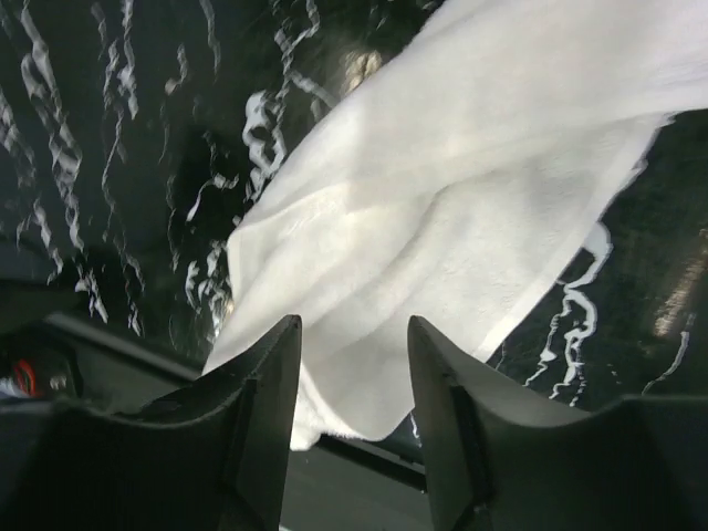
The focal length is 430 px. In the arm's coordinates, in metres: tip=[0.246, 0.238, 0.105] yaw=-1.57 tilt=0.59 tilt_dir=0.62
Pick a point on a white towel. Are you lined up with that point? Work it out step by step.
White towel: pixel (465, 211)
Going straight down, the gripper lands at: (408, 254)
Gap right in the picture ≈ 0.024 m
Gap up in the picture ≈ 0.020 m
Picture right, in the arm's axes = (cos(yaw), sin(yaw)) = (cos(-1.57), sin(-1.57)) = (0.001, -1.000)
Picture up, in the arm's axes = (-sin(yaw), cos(yaw)) = (1.000, 0.001)
Move = gap right * picture right + gap up * picture up = 0.024 * (0.001, -1.000) + 0.020 * (1.000, 0.001) = (0.020, -0.024) m
Goal = tip + move = (0.246, 0.238) + (0.020, -0.024) = (0.266, 0.214) m
Length of the move = sqrt(0.020^2 + (-0.024)^2) = 0.031 m
Lined up (within 0.02 m)? 0.031 >= 0.02, so no
